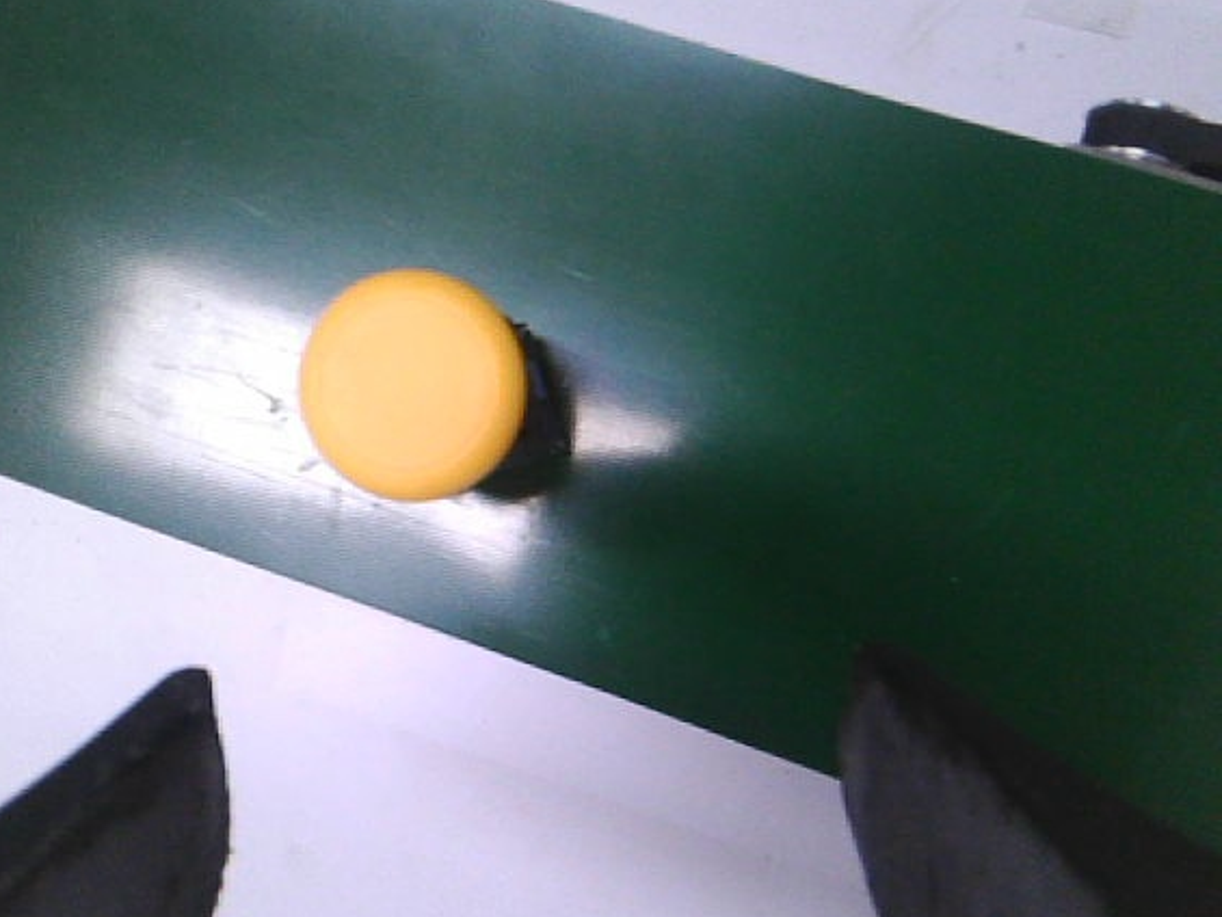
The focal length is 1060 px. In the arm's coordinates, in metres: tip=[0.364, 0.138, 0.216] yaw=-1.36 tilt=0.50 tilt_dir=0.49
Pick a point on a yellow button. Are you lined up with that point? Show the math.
Yellow button: pixel (412, 375)
Spot straight below the gripper: (622, 651)
Gap right in the image ≈ -0.016 m
Gap up in the image ≈ 0.042 m
Image right, in the arm's axes = (cos(yaw), sin(yaw)) = (cos(-1.36), sin(-1.36)) = (0.209, -0.978)
Image up, in the arm's axes = (-sin(yaw), cos(yaw)) = (0.978, 0.209)
Move = gap right × image right + gap up × image up = -0.016 × (0.209, -0.978) + 0.042 × (0.978, 0.209) = (0.038, 0.024) m
Goal = tip + move = (0.364, 0.138) + (0.038, 0.024) = (0.402, 0.162) m
Distance to move = √(0.038² + 0.024²) = 0.045 m
Lined up (within 0.02 m)? 0.045 ≥ 0.02, so no
